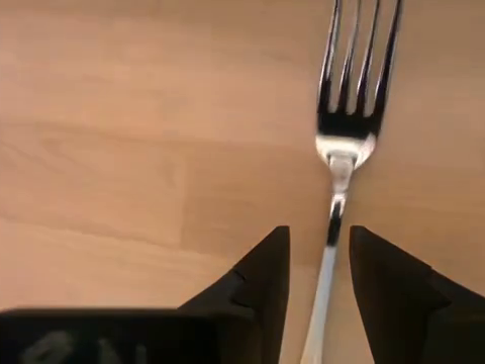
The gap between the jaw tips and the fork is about 1.7 inches.
